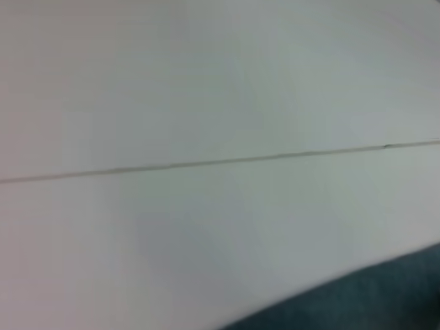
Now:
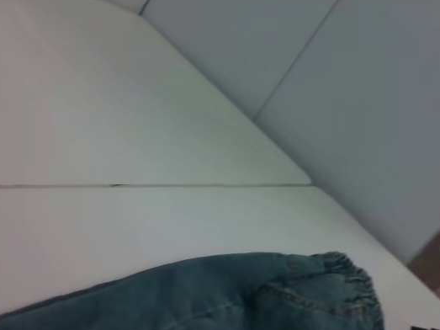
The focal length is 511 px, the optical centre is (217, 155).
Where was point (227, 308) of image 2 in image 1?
out of view
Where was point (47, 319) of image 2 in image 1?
[359, 283]
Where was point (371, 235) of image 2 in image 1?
out of view
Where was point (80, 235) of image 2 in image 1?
[365, 200]
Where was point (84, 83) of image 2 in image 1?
[335, 40]
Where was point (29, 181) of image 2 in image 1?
[311, 148]
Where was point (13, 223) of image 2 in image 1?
[309, 190]
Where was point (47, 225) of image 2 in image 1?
[335, 190]
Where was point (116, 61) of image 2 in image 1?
[358, 9]
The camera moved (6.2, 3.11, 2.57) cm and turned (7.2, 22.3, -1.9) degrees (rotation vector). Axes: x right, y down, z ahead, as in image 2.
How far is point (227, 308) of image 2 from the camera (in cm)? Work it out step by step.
In image 1: out of view, so can't triangulate
Estimated depth ≈ 43.8 cm
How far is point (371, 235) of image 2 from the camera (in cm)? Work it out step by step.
In image 1: out of view, so can't triangulate
Estimated depth ≈ 86.8 cm
